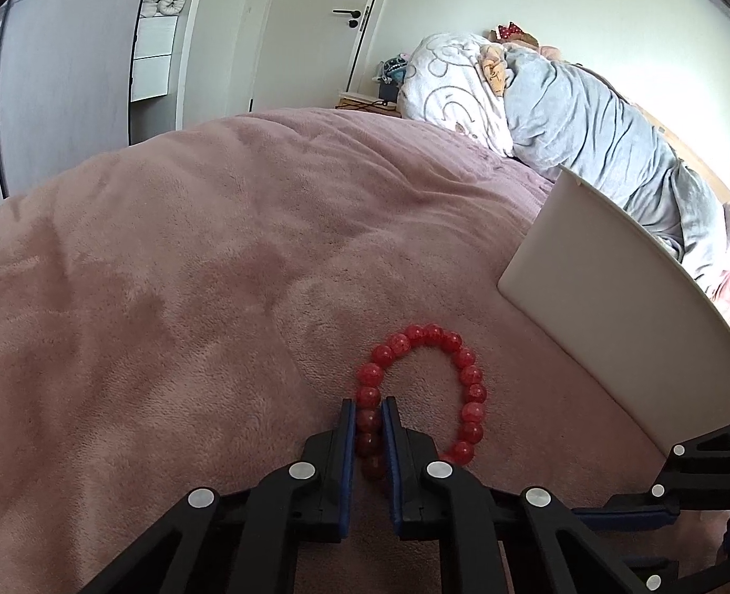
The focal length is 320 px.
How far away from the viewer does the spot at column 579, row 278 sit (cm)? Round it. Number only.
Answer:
16
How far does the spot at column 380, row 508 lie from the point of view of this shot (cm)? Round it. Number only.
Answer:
9
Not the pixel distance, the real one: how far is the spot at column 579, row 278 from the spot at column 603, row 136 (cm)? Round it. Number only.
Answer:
83
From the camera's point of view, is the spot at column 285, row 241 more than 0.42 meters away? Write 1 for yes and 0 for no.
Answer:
0
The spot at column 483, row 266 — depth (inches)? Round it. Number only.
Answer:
8
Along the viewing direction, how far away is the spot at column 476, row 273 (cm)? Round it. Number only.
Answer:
20
